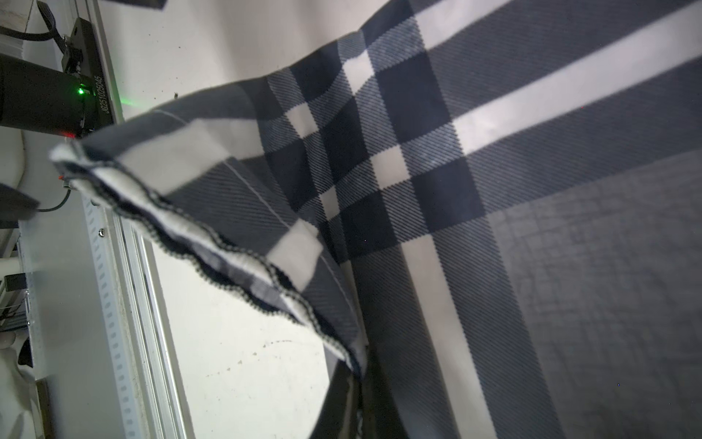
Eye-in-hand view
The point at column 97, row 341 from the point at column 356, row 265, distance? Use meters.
0.399 meters
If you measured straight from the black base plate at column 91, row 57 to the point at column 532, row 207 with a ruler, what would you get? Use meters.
0.435 meters
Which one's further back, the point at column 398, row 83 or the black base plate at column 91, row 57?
The black base plate at column 91, row 57
